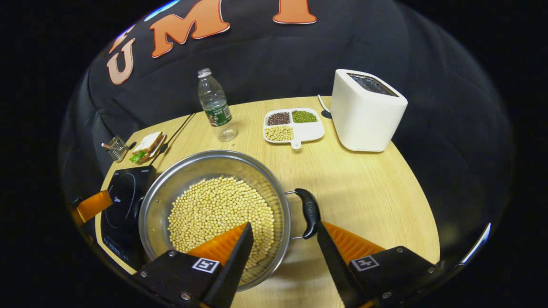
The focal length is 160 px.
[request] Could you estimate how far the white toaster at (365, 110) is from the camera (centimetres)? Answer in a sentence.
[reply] In this image, the depth of the white toaster at (365, 110) is roughly 21.8 centimetres.
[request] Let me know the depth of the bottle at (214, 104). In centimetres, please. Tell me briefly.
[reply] The bottle at (214, 104) is at a depth of 32.8 centimetres.
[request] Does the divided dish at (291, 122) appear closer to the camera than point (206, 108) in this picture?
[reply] No.
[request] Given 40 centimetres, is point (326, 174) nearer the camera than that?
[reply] Yes.
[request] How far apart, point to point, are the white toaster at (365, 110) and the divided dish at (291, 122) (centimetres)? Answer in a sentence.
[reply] The divided dish at (291, 122) lies at a distance from the white toaster at (365, 110) of about 21.7 centimetres.
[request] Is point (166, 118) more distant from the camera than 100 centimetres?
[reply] No.
